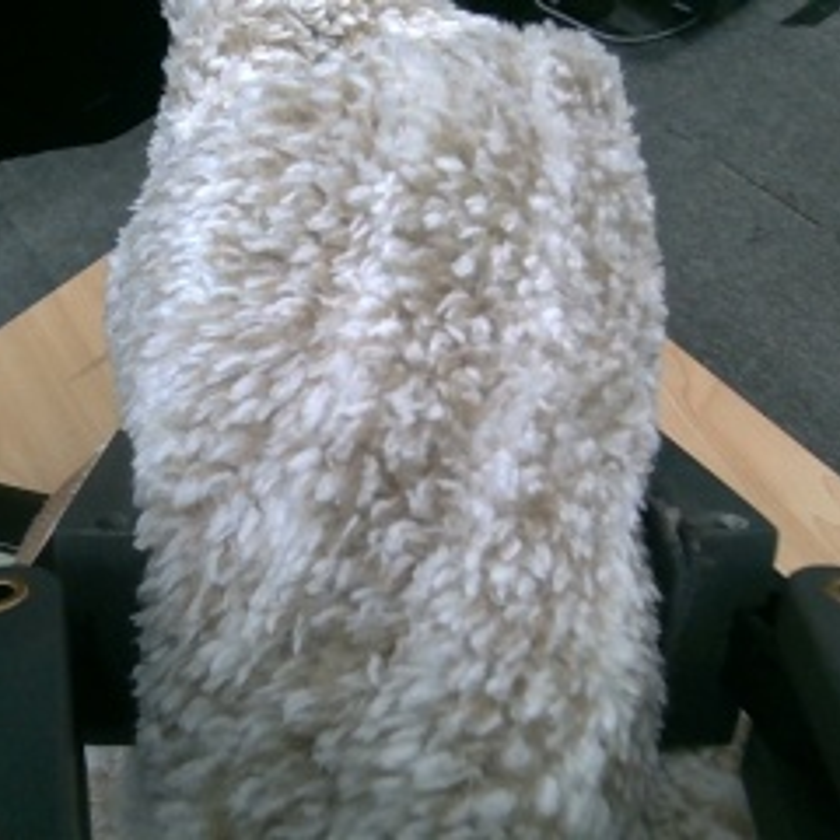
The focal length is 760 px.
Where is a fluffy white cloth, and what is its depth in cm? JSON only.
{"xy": [383, 439], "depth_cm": 6.7}
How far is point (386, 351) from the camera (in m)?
0.068
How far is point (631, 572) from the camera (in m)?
0.071
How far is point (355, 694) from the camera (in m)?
0.065
